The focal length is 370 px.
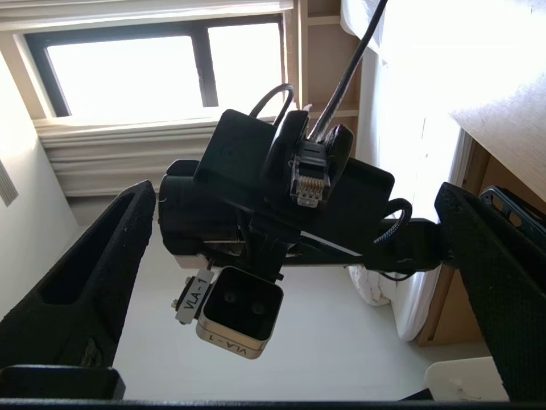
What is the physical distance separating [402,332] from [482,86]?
5.123 feet

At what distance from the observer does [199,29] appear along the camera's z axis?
236.8cm

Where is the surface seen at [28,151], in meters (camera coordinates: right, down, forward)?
(-1.583, -0.347, 2.340)

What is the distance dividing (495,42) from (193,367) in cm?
180.6

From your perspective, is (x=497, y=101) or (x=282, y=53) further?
(x=282, y=53)

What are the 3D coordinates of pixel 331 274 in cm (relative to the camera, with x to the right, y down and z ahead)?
(36.3, 43.7, 234.5)

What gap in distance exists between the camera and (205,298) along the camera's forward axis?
0.22 metres

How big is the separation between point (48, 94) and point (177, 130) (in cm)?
94.0

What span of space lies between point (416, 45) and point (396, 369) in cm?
151.1

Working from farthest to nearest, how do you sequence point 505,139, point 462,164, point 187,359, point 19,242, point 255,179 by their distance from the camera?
point 19,242 > point 187,359 > point 462,164 > point 505,139 > point 255,179

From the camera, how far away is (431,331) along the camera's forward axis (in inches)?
69.89

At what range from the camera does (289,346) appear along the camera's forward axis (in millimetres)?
1903

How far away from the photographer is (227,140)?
8.32 inches

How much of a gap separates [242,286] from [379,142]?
6.419ft

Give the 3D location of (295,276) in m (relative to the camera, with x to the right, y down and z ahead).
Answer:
(0.136, 0.448, 2.324)

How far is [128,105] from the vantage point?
262.1cm

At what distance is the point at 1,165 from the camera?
2101 mm

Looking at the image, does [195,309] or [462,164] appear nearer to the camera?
[195,309]

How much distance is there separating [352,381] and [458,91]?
149.2 centimetres

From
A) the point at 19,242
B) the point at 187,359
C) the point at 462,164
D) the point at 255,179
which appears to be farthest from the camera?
the point at 19,242

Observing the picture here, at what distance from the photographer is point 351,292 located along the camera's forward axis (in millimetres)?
2196

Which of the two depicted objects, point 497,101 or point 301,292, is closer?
point 497,101

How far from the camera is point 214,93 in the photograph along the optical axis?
2588 millimetres
